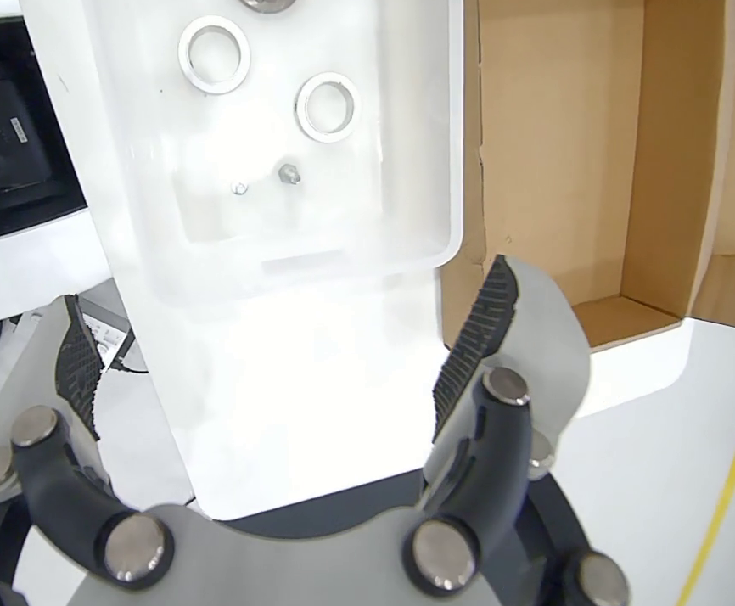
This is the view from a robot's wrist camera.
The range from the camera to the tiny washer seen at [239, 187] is 30.2 centimeters.
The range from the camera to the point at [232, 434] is 38.8 centimeters.
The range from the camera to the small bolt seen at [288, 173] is 30.7 centimeters.
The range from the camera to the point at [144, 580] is 5.1 centimeters.
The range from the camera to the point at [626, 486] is 200.1 centimeters.
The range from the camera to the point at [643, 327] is 40.9 centimeters.
